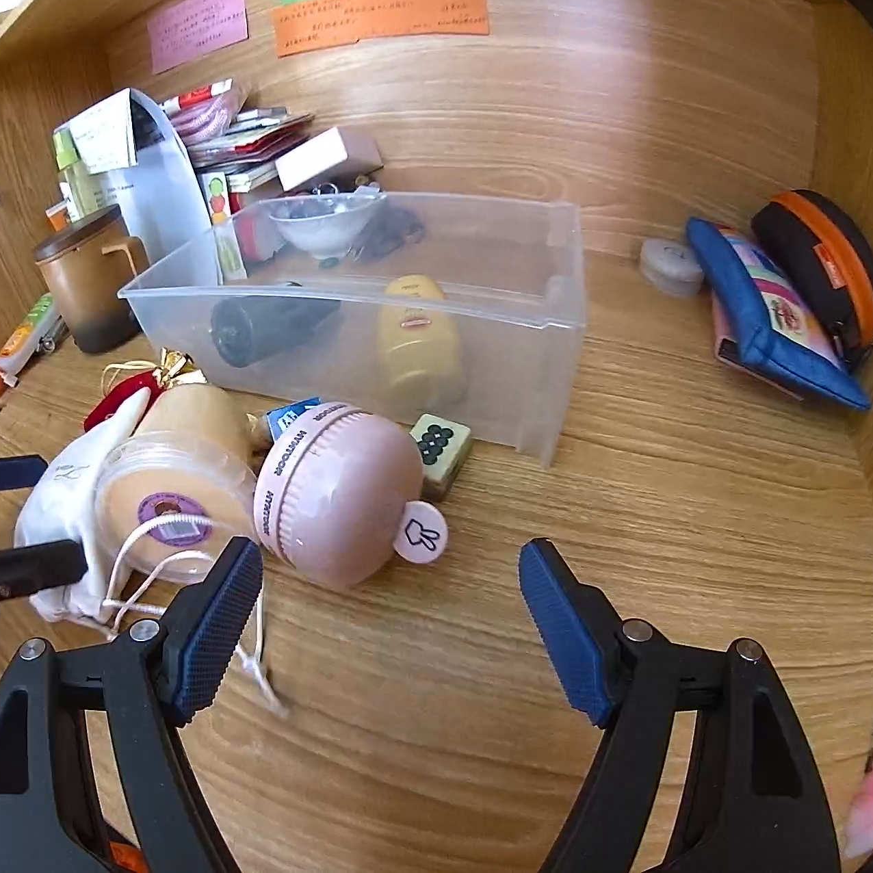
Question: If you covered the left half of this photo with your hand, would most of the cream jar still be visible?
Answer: No

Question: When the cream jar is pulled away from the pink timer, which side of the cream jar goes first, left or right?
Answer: Left

